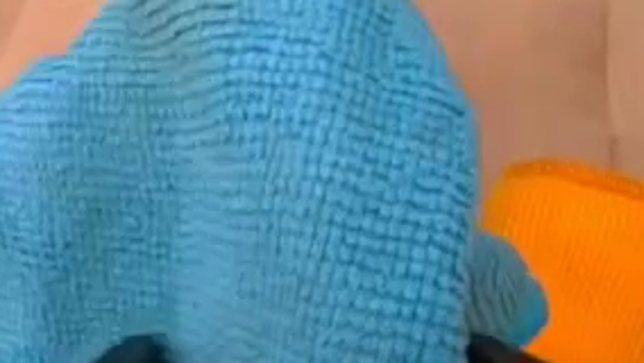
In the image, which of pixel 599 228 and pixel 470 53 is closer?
pixel 599 228

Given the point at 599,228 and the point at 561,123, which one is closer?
the point at 599,228

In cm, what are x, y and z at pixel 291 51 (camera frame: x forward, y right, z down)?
(9.7, -0.4, -1.7)

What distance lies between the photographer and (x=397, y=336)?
86 millimetres

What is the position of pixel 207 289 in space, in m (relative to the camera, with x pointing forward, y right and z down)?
(0.098, -0.016, 0.015)

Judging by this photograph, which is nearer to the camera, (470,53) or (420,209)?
(420,209)

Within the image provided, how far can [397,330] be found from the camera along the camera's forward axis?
3.39 inches

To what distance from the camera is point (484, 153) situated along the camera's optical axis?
26.3cm

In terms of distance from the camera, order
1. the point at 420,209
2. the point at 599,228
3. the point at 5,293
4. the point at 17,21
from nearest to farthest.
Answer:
the point at 420,209, the point at 5,293, the point at 599,228, the point at 17,21

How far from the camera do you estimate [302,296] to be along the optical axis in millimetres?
89

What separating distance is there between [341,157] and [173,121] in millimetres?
27

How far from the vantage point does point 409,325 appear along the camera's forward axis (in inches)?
3.40

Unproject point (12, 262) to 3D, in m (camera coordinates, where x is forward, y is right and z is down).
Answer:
(0.112, -0.050, 0.013)

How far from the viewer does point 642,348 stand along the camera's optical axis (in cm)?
18.5

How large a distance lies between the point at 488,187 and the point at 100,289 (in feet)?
0.55

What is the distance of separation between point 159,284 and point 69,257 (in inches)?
0.66

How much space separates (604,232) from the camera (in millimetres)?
191

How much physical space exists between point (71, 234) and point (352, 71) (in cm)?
4.9

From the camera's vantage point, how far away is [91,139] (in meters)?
0.11

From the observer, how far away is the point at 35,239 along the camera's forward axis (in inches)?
4.36

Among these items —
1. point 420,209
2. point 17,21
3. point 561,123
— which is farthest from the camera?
point 17,21

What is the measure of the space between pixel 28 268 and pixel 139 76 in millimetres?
35

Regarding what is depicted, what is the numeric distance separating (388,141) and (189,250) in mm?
31
